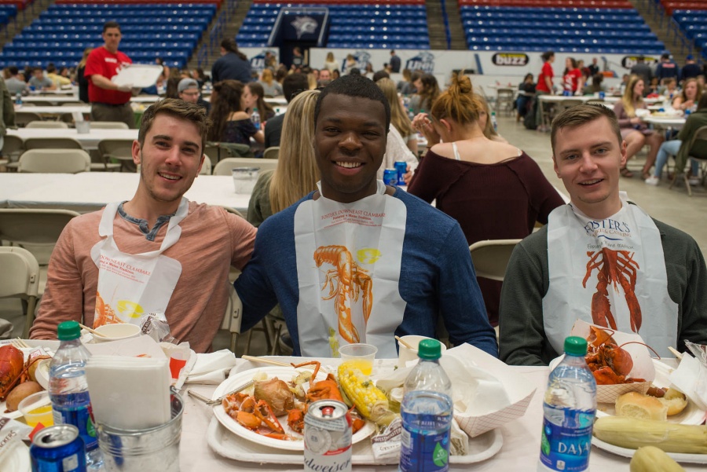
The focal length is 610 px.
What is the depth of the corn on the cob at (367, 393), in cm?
125.1
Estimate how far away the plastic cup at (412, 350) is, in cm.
137.9
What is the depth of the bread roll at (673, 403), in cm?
132.7
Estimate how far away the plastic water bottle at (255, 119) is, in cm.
654.1
